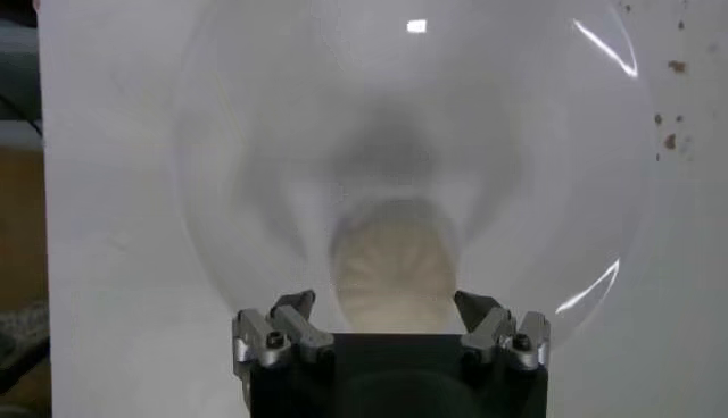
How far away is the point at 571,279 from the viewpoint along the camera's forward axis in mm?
279

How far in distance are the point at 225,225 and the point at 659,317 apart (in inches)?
13.39

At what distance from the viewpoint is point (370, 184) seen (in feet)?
0.858

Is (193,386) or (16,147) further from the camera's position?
(16,147)

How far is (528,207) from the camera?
0.275 metres

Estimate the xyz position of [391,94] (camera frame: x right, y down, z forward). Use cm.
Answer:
(1.6, -8.0, 25.8)

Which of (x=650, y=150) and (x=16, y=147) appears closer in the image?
(x=650, y=150)

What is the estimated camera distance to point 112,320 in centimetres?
25.5

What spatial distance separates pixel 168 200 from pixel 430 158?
0.183 metres

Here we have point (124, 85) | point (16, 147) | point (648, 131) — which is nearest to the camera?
point (124, 85)

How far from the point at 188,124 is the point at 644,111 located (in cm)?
31.6

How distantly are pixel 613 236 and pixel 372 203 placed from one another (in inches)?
7.26

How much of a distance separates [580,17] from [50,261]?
39.6 cm

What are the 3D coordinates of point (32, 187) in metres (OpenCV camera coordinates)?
(-0.799, -0.054, 0.879)

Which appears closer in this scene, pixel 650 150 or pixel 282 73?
pixel 282 73

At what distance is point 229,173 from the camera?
0.242m

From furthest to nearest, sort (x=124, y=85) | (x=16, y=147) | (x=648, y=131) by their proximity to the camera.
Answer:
(x=16, y=147) > (x=648, y=131) > (x=124, y=85)

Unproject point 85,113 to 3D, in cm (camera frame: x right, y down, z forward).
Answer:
(-18.6, -6.4, 24.3)

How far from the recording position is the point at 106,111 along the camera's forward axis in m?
0.244

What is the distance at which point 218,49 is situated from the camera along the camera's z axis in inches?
8.96

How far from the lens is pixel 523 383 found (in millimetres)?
141

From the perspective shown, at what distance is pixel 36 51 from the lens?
67.8 centimetres

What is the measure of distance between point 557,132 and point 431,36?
0.378 feet
